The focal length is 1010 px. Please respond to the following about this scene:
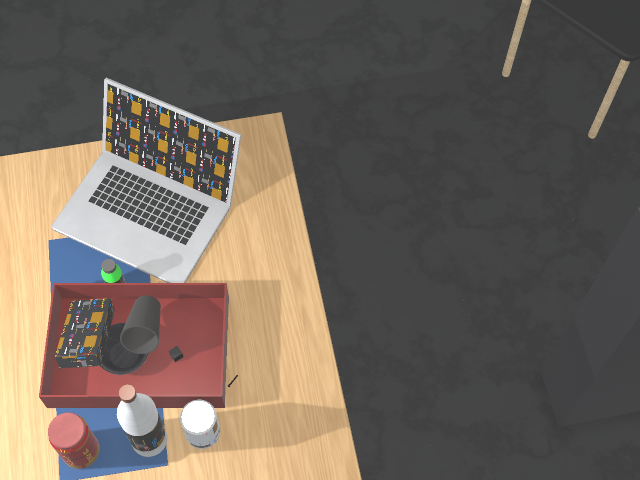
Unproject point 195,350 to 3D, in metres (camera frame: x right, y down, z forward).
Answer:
(-0.274, 0.243, 2.233)

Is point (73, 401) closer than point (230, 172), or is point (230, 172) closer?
point (73, 401)

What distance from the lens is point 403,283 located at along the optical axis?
324.7 centimetres

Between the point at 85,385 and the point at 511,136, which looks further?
the point at 511,136

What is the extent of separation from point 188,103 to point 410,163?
2.645 feet

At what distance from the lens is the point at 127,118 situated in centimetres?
235.7

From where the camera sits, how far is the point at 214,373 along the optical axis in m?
2.209

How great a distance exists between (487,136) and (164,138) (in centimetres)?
150.0

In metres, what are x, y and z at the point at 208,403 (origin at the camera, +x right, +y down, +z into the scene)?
(-0.227, 0.333, 2.069)

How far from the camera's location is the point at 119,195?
94.56 inches

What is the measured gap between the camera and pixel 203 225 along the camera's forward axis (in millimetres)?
2368

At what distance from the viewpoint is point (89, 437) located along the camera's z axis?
2028mm

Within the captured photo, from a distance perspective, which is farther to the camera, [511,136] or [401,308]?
[511,136]

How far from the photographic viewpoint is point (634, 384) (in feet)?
9.118

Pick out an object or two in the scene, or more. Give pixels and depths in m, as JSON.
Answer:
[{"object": "jar", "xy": [73, 440], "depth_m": 1.987}, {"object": "cup", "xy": [142, 326], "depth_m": 2.113}]

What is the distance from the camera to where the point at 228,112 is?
139.49 inches

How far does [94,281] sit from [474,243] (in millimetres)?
1434

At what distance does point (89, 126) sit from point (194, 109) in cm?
36.6
